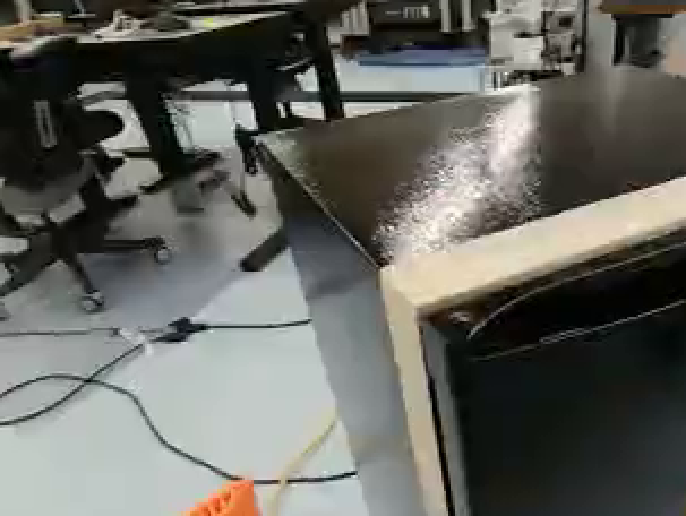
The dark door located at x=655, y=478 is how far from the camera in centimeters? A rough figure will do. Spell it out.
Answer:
Thirty-five centimetres.
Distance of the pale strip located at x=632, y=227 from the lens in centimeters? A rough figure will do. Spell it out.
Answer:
Thirty centimetres.
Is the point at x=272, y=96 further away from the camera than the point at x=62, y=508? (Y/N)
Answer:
Y.
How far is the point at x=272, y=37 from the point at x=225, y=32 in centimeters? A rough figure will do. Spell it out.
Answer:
Twenty-four centimetres.
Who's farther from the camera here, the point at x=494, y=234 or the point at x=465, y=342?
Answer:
The point at x=494, y=234.
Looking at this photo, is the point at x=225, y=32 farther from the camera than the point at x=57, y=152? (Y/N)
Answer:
N.
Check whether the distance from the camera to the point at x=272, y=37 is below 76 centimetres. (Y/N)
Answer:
N.
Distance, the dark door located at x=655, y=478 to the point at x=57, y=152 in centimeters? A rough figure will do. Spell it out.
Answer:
One hundred ninety-two centimetres.
